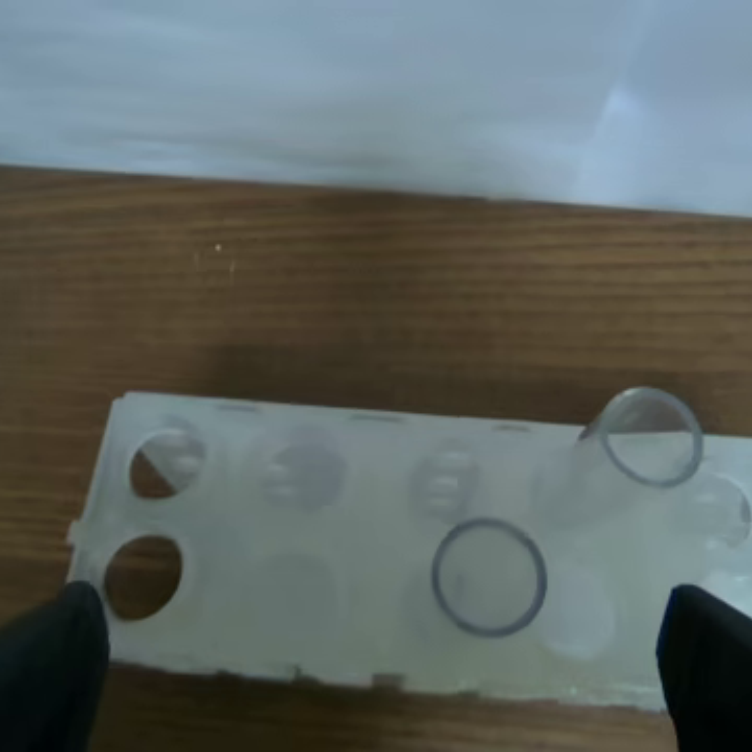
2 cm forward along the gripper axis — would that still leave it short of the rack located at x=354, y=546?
yes
